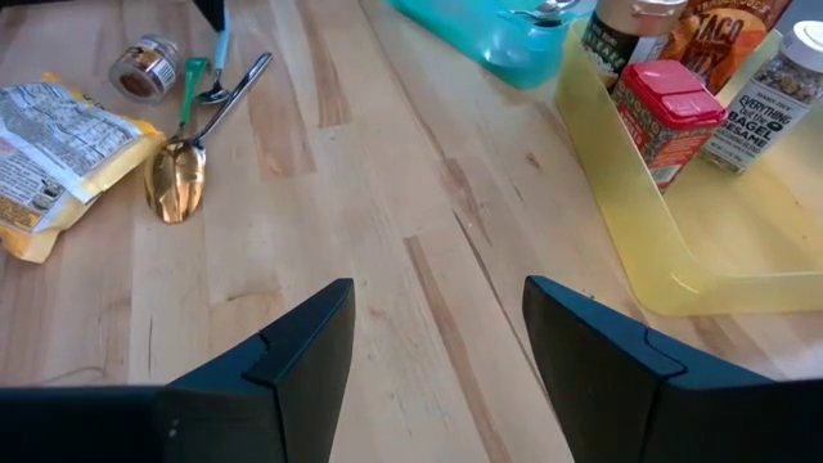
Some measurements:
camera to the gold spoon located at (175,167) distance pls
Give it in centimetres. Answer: 30.7
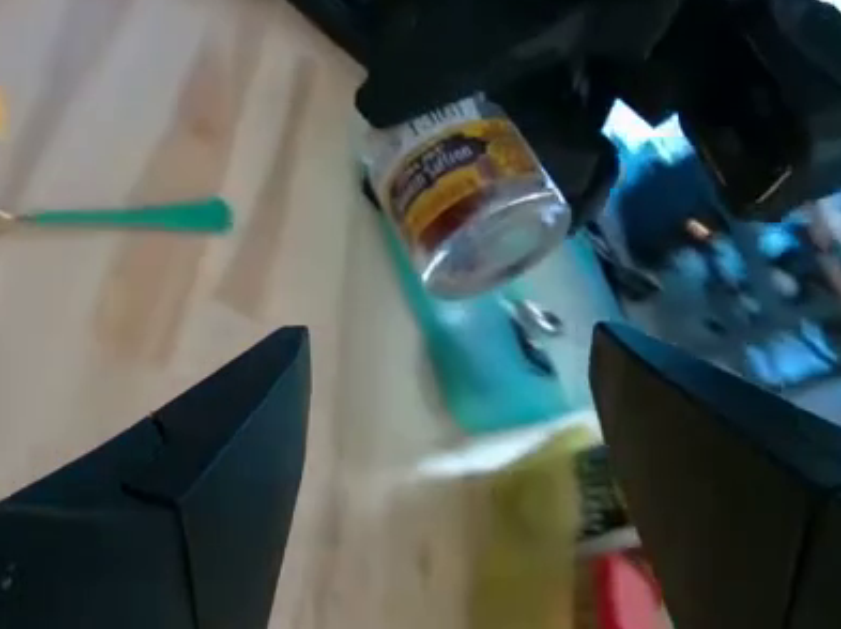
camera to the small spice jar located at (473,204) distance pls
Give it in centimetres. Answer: 16.6
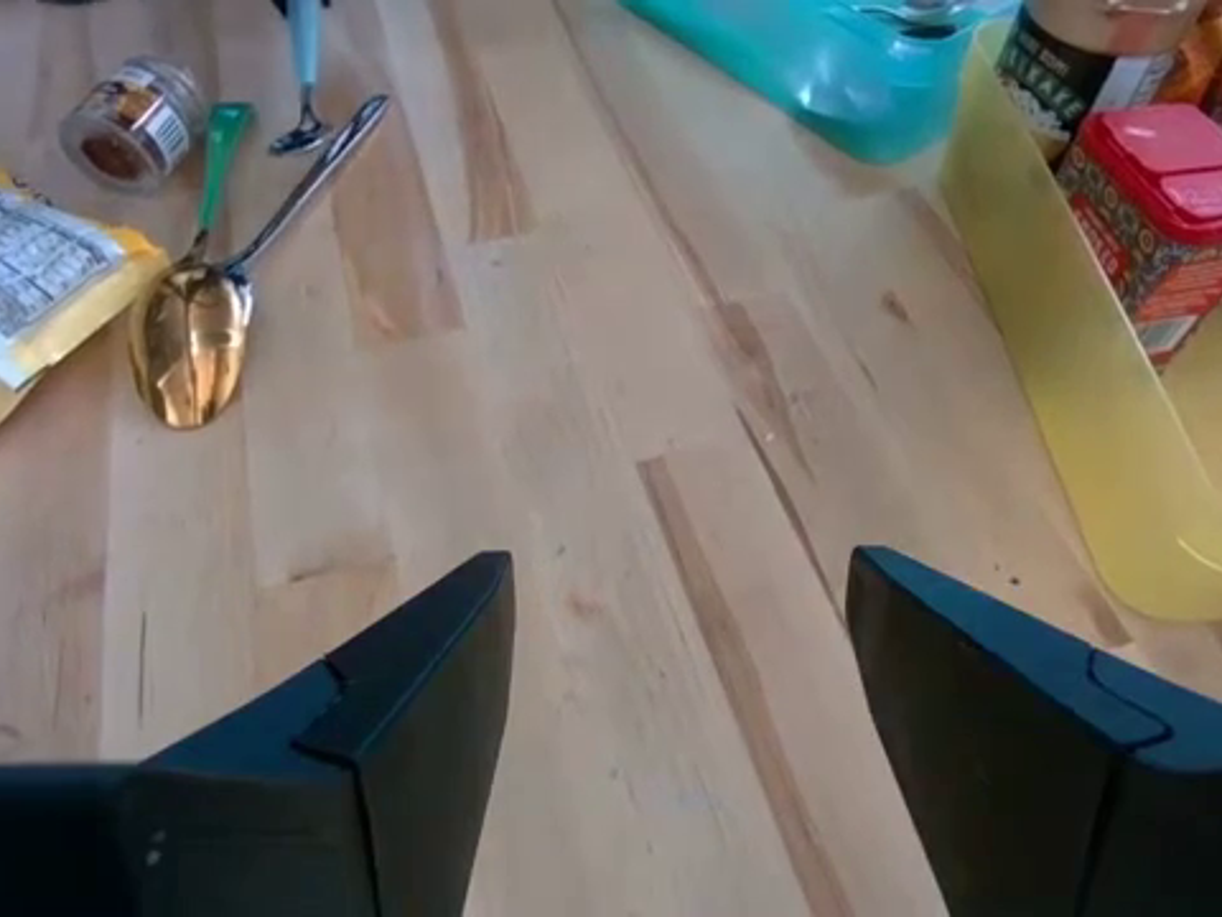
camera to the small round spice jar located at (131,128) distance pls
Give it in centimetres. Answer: 34.8
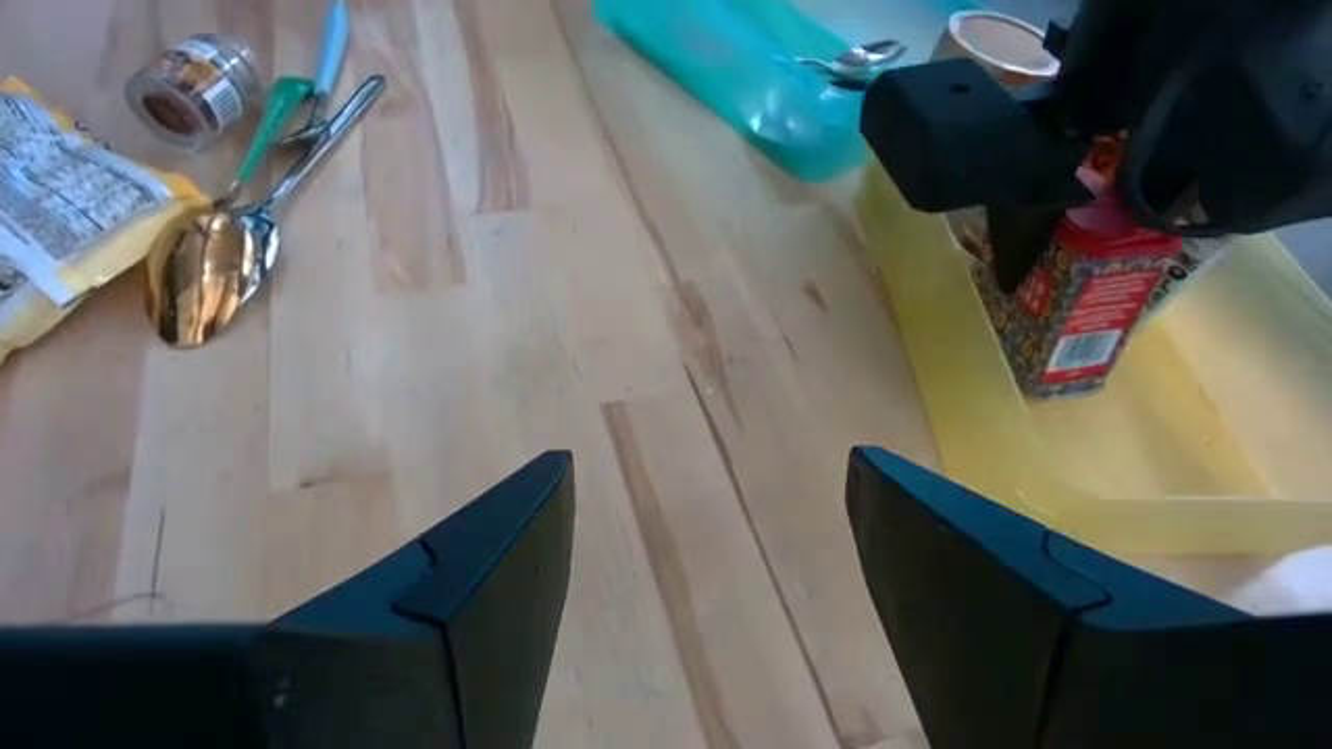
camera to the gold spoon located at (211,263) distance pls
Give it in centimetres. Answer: 29.6
